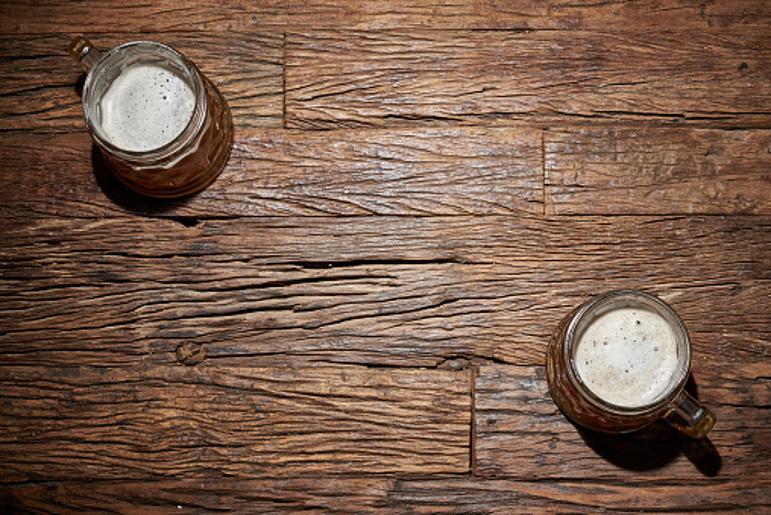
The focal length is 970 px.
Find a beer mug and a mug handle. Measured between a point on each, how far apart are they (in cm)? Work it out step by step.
Beer mug: pixel (624, 366), depth ≈ 66.9 cm
Mug handle: pixel (689, 415), depth ≈ 65.3 cm
Difference across the image ≈ 5.1 cm
Depth difference = 66.9 − 65.3 = 1.6 cm
Straight-line distance = √(difference across the image² + depth difference²) = √(5.1² + 1.6²) = 5.3 cm
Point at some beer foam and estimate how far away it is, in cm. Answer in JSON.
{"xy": [627, 356], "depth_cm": 67.1}
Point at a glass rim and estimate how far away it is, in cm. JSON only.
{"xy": [659, 310], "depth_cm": 66.7}
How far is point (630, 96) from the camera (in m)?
0.734
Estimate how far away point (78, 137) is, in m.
0.732
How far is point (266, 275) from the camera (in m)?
0.719
